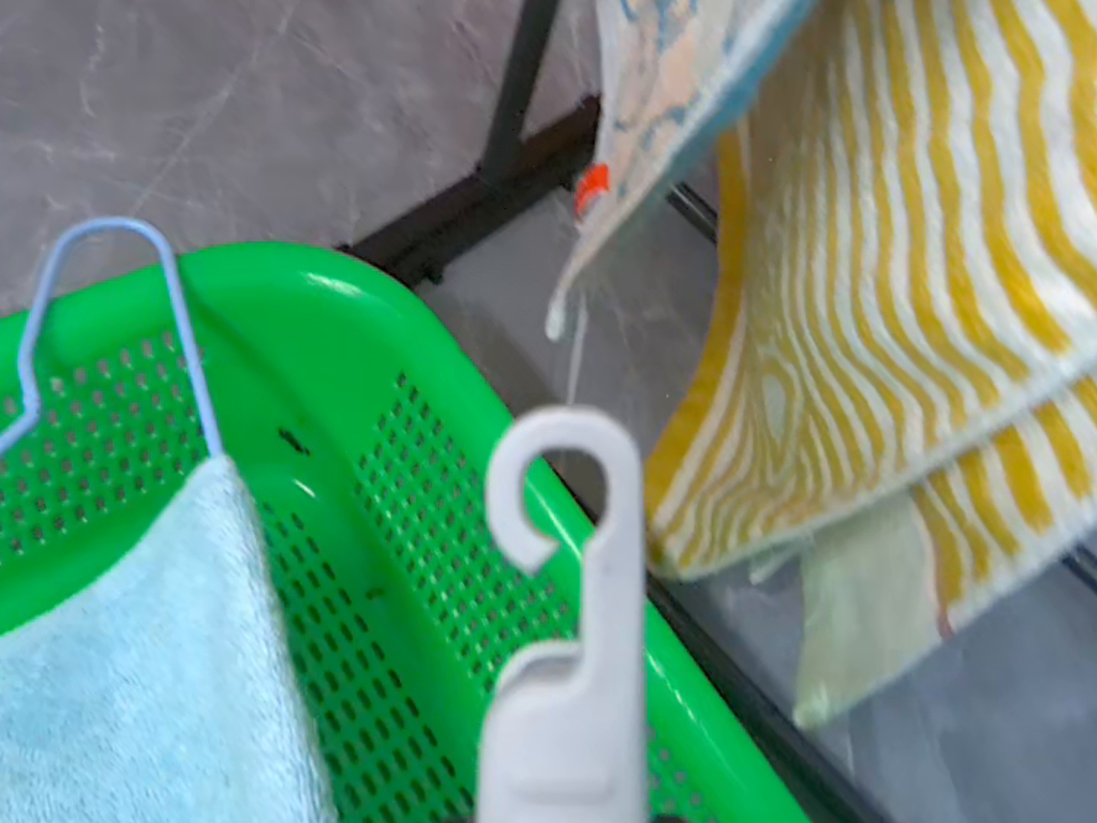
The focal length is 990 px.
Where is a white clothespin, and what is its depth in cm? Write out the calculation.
Pixel: (560, 744)
Edge pixels: (476, 809), (648, 809)
Apparent size = 648 − 476 = 172 px
True size ≈ 1.3 cm
Depth = focal length × true size / apparent size = 990 × 1.3 / 172 = 7.5 cm
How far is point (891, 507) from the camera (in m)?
0.312
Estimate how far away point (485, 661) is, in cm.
35.5
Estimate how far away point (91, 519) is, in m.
0.355
